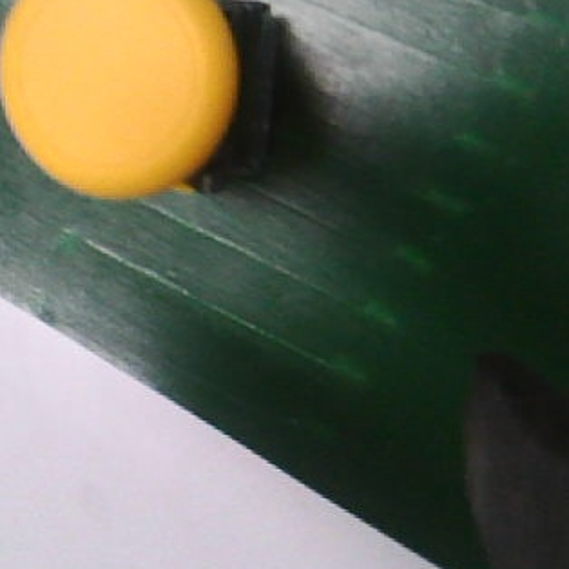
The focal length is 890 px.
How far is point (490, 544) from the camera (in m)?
0.110
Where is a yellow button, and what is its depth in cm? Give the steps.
Position in the image: (116, 57)
Edge pixels: (4, 106), (231, 38)
Size in pixels = √((231 - 4)² + (106 - 38)²) = 237 px
Actual size ≈ 3.8 cm
Distance = focal length · actual size / size in pixels = 890 · 3.8 / 237 = 14.3 cm
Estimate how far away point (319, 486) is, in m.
0.210
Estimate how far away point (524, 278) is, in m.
0.197
